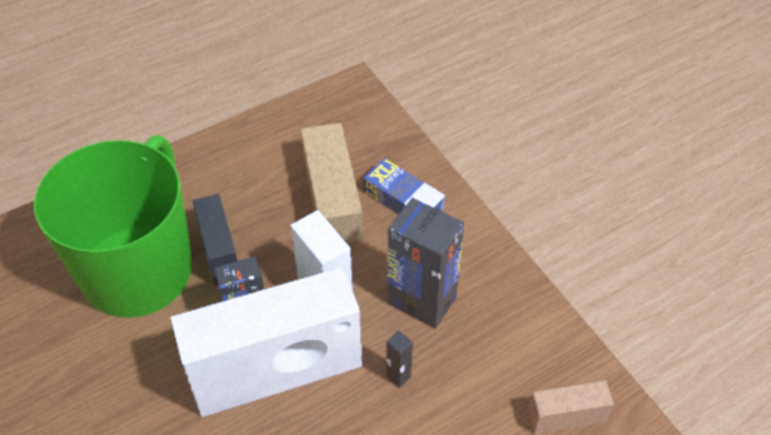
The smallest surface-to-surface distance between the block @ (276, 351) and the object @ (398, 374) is 1.9 centimetres.
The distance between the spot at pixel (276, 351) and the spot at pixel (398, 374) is 8.6 centimetres.
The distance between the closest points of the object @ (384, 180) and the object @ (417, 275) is 4.2 centimetres.
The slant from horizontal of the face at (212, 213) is 0 degrees.
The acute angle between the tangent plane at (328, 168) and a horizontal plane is 0 degrees.
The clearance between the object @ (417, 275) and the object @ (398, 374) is 3.9 centimetres.
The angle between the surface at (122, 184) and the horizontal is 86 degrees.
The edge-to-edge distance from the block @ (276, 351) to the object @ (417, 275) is 3.4 centimetres.
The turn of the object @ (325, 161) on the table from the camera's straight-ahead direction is 11 degrees.
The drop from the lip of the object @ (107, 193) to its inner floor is 9.0 centimetres.
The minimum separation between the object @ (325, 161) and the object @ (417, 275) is 4.6 centimetres.
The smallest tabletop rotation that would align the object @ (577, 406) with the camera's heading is 81 degrees.
